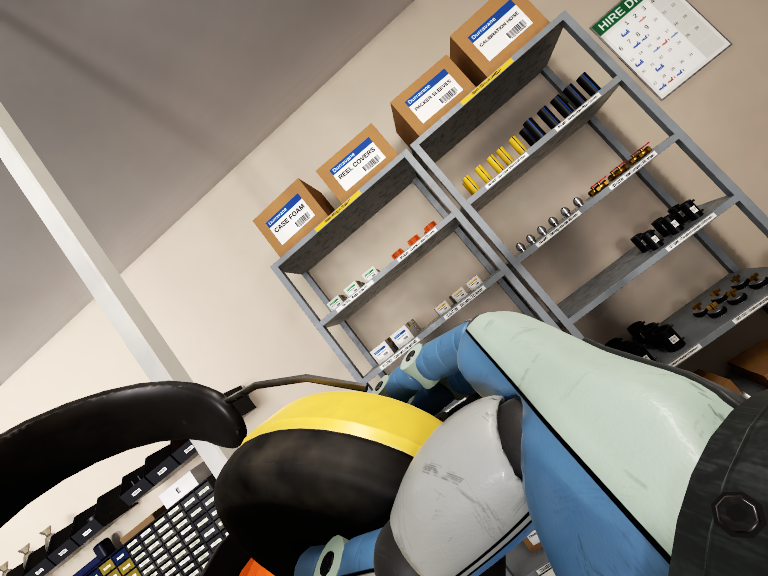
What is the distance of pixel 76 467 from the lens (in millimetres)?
161

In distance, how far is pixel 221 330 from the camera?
95.86 inches

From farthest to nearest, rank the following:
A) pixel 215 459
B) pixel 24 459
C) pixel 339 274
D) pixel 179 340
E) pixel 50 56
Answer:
pixel 179 340, pixel 339 274, pixel 50 56, pixel 215 459, pixel 24 459

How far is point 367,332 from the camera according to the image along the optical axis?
2.267m

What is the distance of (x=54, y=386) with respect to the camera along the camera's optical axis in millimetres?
2653

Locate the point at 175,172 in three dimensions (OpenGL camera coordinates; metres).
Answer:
(-1.202, 0.666, -2.130)

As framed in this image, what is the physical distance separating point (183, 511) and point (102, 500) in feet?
1.797

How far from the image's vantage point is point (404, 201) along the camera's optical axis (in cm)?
224.0

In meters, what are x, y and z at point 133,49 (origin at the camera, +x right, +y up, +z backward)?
(-0.987, 0.940, -1.455)

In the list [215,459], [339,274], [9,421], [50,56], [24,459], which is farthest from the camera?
[9,421]

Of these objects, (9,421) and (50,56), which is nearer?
(50,56)

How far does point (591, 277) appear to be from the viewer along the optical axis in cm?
205.5

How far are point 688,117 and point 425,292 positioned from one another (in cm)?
169.2

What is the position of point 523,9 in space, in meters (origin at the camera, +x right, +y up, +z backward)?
(0.667, 1.331, -1.765)

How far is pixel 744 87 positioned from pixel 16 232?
3.752 m

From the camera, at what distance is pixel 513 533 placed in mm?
68

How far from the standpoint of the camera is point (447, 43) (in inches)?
86.97

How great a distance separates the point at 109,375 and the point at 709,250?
12.359ft

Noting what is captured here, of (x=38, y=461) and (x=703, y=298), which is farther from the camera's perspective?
(x=703, y=298)

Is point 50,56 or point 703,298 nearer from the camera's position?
point 50,56

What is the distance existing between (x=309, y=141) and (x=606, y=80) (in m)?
1.751

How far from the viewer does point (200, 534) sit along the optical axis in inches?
89.22

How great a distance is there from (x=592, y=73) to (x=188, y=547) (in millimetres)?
3678
